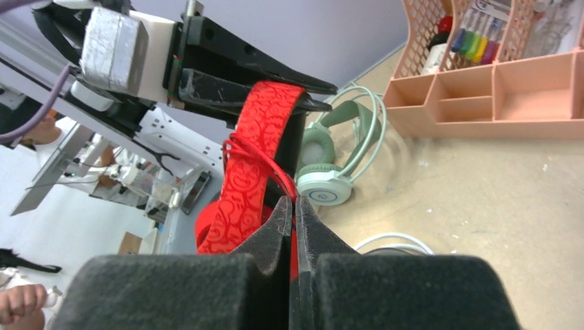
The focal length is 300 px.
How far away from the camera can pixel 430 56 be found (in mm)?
557

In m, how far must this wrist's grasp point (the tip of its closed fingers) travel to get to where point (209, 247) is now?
0.080

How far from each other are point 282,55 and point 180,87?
57.7 cm

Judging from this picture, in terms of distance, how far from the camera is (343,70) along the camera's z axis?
0.786 metres

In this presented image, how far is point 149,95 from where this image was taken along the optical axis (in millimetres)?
212

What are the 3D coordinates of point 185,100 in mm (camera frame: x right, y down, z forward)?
(-84, -52, 223)

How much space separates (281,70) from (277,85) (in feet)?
0.064

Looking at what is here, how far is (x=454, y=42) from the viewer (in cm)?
46.7

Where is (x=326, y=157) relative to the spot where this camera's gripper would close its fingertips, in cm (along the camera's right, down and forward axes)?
(6.3, -4.1, 47.9)

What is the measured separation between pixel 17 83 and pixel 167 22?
84.7cm

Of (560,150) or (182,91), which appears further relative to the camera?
(560,150)

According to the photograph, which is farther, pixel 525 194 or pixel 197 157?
pixel 197 157

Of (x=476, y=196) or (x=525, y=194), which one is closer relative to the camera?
(x=525, y=194)

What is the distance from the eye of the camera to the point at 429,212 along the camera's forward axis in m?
0.451

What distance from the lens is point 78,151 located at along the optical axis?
1152mm

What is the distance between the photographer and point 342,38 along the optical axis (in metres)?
0.723

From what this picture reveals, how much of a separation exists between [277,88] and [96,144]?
1.269m

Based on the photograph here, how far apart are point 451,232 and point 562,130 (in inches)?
7.26

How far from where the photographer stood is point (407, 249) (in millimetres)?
443

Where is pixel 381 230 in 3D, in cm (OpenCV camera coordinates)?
(13.8, 10.0, 48.9)

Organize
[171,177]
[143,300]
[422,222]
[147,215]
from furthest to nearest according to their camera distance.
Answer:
[147,215]
[171,177]
[422,222]
[143,300]

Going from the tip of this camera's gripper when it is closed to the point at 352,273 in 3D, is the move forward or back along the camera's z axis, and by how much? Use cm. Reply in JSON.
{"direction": "back", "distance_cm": 11.7}

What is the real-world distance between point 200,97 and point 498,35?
0.499 m

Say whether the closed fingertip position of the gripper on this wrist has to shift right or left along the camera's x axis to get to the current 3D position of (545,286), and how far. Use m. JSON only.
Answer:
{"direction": "right", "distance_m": 0.271}

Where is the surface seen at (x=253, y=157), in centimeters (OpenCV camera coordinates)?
(-2.8, -0.8, 18.9)

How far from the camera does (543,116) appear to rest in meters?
0.385

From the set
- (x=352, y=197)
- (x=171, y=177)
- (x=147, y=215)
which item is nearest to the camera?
(x=352, y=197)
